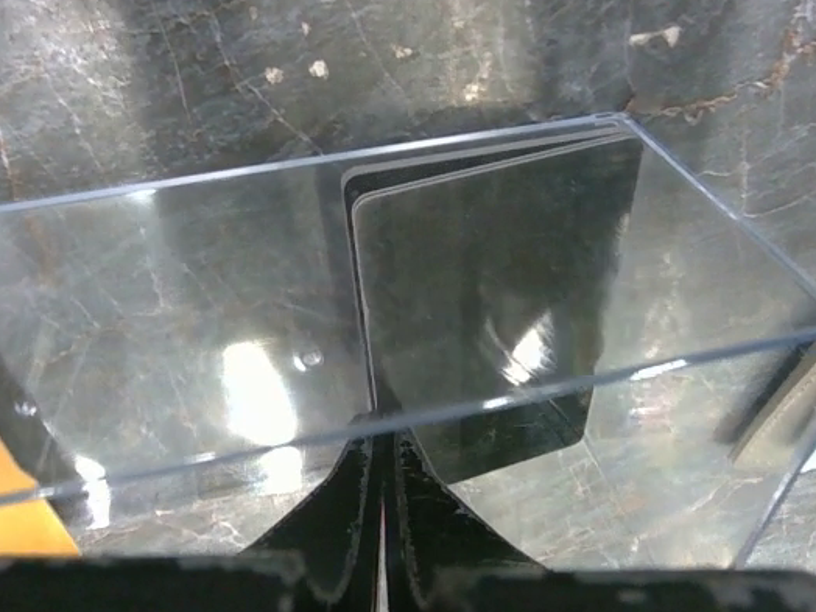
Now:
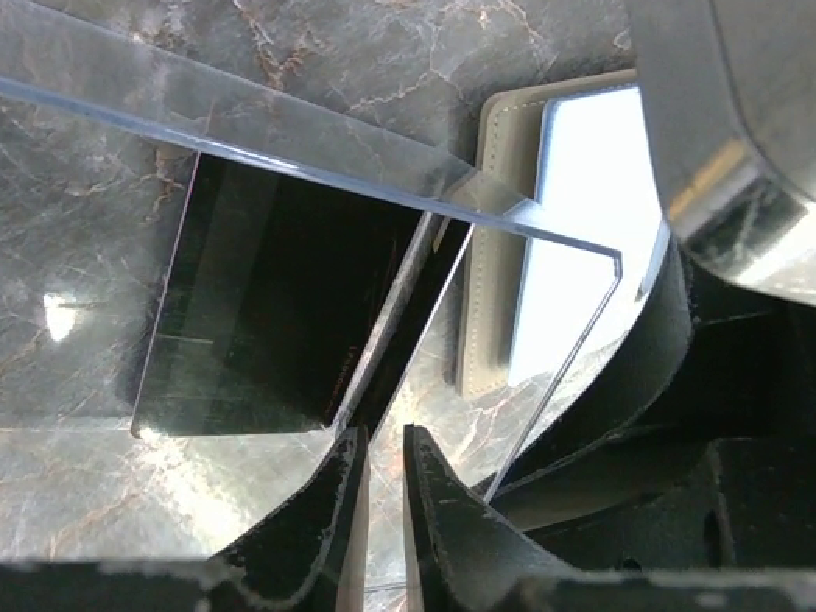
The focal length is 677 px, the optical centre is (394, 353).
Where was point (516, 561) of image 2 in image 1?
on the gripper
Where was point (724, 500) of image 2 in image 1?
moved
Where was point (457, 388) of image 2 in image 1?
[732, 450]
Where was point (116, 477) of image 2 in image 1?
hidden
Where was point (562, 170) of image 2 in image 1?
out of view
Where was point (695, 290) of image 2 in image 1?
moved
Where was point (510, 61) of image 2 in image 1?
out of view
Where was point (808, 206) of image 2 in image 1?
out of view
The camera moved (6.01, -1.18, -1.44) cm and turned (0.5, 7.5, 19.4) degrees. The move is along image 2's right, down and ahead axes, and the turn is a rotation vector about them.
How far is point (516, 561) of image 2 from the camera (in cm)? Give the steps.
Match in image 1: it moves with the camera, so can't triangulate
Estimated depth ≈ 7.7 cm
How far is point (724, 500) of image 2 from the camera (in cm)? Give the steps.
Match in image 1: it moved, so can't triangulate
Estimated depth ≈ 8.0 cm
